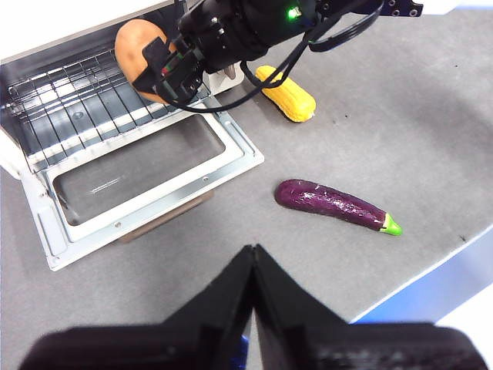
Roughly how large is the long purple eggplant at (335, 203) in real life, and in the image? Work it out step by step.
Real size ≈ 15.6 cm
Edges: (276, 188), (392, 219)
Size in the image = √((392 − 276)² + (219 − 188)²) = 120 px
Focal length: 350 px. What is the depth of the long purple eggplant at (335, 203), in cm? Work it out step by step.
Depth = focal length × real size ÷ size in the image = 350 × 15.6 ÷ 120 = 45.5 cm
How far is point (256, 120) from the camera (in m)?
0.570
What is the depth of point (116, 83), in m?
0.572
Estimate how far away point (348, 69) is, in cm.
62.7
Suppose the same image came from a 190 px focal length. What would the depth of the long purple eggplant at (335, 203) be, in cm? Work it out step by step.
Depth = focal length × real size ÷ size in the image = 190 × 15.6 ÷ 120 = 24.7 cm
